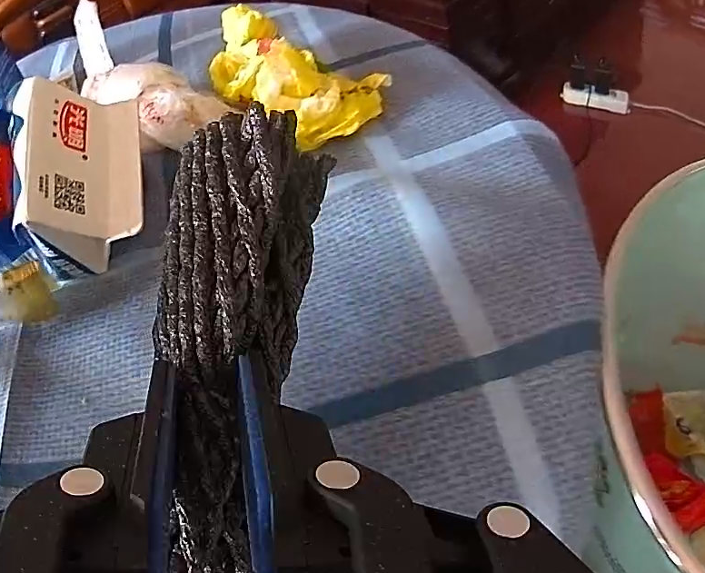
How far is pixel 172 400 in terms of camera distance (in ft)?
0.32

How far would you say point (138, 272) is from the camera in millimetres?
241

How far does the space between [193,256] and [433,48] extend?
0.24 meters

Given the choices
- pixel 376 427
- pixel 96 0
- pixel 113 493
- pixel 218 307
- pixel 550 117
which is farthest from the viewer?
pixel 96 0

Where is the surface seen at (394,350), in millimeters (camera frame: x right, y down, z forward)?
(15, 21, 189)

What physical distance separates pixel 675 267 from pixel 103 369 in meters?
0.29

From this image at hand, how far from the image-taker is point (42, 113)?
0.20 metres

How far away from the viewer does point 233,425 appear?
111 millimetres

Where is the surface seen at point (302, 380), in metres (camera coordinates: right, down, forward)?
(-0.016, 0.032, 0.189)

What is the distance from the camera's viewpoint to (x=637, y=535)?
0.16m

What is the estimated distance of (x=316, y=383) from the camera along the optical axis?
0.614 ft

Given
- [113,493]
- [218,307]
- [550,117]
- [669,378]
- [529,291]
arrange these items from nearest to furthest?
[113,493]
[218,307]
[529,291]
[669,378]
[550,117]

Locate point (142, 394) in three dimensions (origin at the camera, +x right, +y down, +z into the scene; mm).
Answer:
(-78, 42, 199)

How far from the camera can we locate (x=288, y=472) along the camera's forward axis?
8.3cm

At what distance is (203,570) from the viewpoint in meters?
0.10

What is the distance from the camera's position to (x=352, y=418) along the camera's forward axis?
17.6 centimetres

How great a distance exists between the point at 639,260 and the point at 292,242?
0.18 m

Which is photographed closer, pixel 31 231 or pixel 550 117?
pixel 31 231

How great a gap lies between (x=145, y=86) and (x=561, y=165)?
0.21m

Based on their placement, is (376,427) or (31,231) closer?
(376,427)

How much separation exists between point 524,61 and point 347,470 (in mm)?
1299

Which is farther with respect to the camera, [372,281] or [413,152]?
[413,152]

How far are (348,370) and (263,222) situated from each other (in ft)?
0.25
